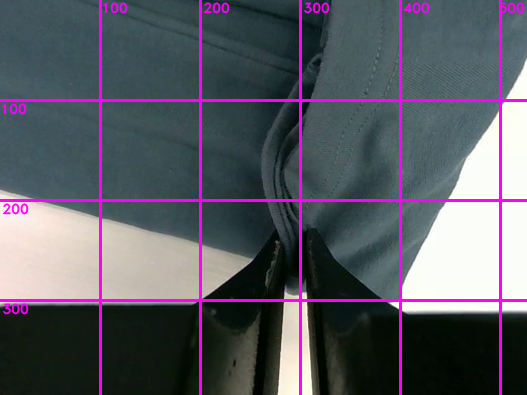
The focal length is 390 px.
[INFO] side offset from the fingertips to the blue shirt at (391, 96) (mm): right by 34
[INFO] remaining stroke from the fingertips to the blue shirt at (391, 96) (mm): 28
